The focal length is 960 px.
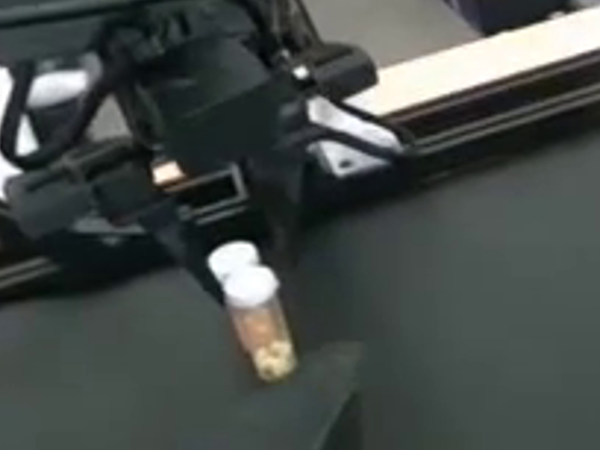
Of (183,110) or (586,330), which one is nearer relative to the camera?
(183,110)

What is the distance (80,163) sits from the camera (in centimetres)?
43.7

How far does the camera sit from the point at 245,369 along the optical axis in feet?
1.748

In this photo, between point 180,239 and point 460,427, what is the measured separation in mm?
167

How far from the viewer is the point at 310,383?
0.301 ft

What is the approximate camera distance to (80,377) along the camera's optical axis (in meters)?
0.560

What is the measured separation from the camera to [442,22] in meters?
2.851

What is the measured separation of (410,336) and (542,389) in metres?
0.084

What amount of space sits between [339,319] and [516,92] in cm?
24.4

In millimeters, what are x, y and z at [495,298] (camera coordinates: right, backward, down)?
(112, -531, 42)

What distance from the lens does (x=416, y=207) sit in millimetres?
620

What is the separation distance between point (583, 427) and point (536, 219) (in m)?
0.174

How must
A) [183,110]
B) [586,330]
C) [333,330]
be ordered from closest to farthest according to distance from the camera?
[183,110] < [586,330] < [333,330]

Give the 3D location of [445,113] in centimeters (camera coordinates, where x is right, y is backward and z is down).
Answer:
(10.7, -68.2, -8.1)

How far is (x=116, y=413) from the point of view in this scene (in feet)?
1.730

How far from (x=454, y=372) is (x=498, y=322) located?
4.3cm

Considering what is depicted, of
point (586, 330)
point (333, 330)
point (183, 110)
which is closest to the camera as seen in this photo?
point (183, 110)

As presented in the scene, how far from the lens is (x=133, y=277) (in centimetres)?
62.9

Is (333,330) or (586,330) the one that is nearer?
(586,330)

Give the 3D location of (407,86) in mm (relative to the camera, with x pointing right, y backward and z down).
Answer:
(87, -751, -110)

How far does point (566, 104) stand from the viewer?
2.156 feet

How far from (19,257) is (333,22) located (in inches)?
97.72
